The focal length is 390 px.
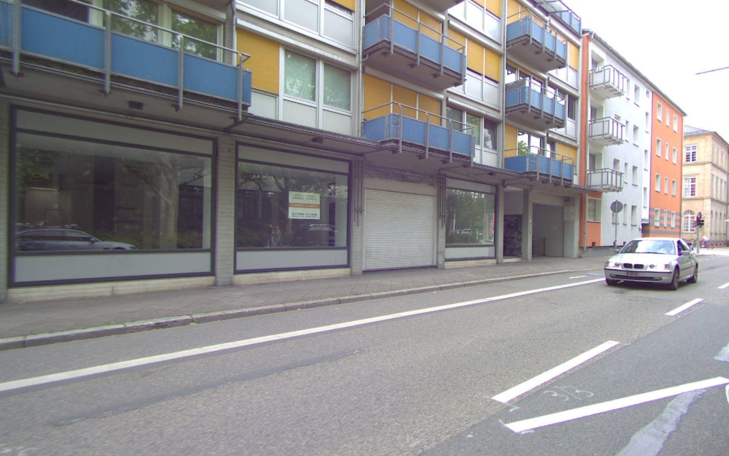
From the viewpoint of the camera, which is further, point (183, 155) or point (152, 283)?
point (183, 155)

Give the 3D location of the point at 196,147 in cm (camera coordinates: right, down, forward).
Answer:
(-381, -175, 891)

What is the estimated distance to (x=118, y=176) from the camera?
1704cm

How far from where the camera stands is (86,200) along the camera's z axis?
19.0 meters

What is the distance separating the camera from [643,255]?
1137 centimetres

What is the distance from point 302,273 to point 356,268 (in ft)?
5.93

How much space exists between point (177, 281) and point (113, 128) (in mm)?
3286

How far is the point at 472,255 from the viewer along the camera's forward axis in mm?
15951

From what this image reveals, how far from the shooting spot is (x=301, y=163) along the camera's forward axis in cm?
1067

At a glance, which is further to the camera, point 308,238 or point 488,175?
point 488,175

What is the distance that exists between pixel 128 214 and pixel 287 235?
32.4 feet

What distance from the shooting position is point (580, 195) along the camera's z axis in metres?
22.3

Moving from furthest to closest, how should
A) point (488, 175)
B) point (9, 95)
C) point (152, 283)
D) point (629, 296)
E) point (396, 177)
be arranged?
point (488, 175), point (396, 177), point (629, 296), point (152, 283), point (9, 95)

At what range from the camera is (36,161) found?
13.1 m

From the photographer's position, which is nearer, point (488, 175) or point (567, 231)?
point (488, 175)

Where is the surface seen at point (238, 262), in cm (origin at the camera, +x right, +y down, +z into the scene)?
(-311, 81, 963)

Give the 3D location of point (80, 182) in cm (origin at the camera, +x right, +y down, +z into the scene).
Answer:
(-1247, -192, 1721)

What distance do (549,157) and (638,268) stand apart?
709 cm

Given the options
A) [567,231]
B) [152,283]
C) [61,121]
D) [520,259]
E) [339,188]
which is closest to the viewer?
[61,121]

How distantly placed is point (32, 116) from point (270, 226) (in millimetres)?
9131

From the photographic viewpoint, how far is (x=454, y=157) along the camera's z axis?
12794mm

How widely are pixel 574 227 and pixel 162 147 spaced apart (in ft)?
70.1

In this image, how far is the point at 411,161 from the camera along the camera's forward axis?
13408 millimetres
